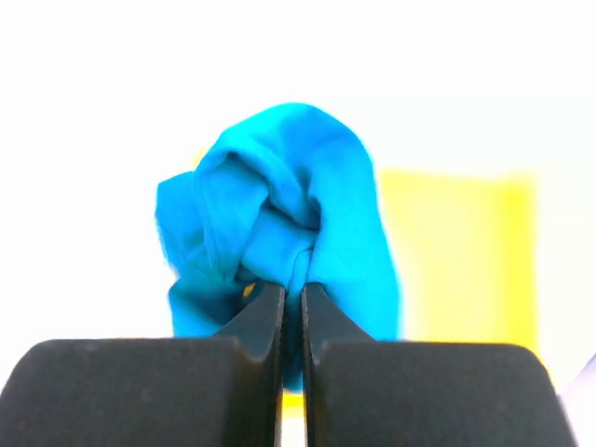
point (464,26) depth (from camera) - 17 inches.
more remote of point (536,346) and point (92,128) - Point (536,346).
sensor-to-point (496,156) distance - 19 inches.
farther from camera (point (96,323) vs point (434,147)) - Point (434,147).
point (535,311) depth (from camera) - 18 inches.
